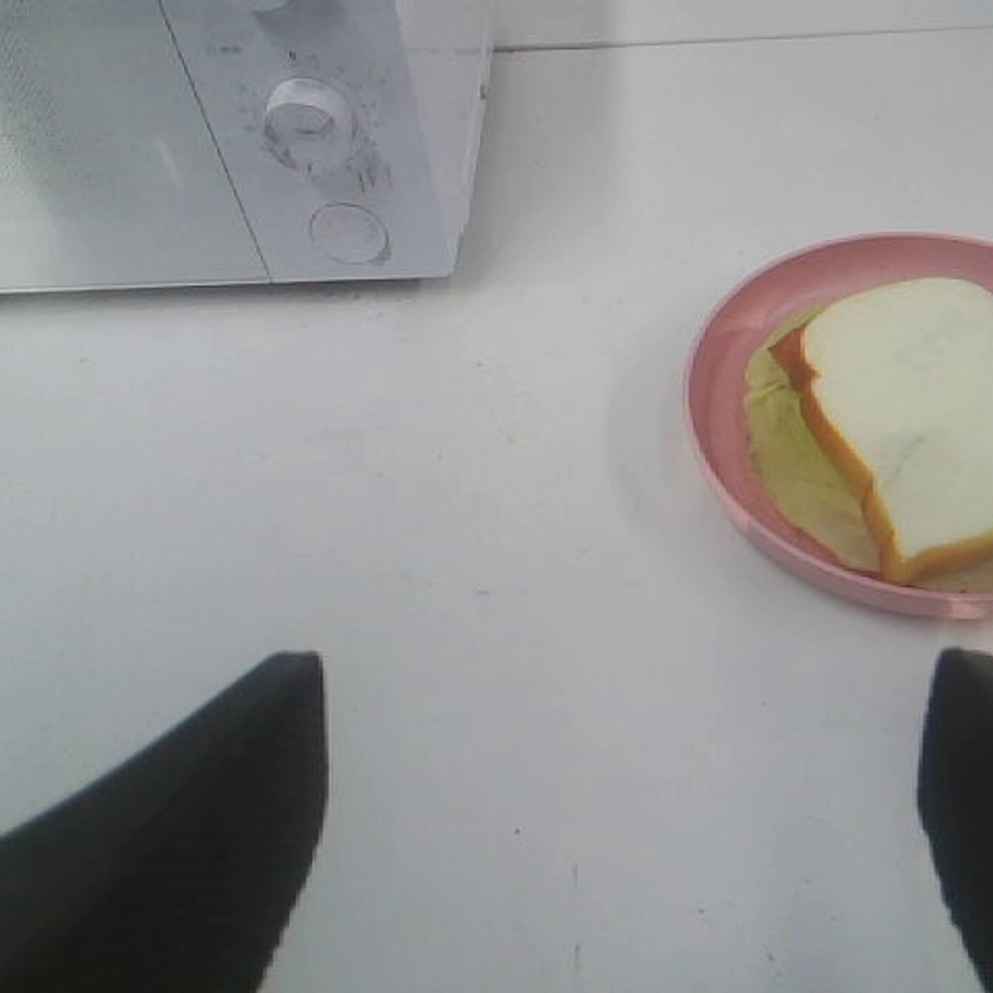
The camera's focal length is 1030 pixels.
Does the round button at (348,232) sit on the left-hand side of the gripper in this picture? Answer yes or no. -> yes
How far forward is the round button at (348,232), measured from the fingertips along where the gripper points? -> 0.404 metres or so.
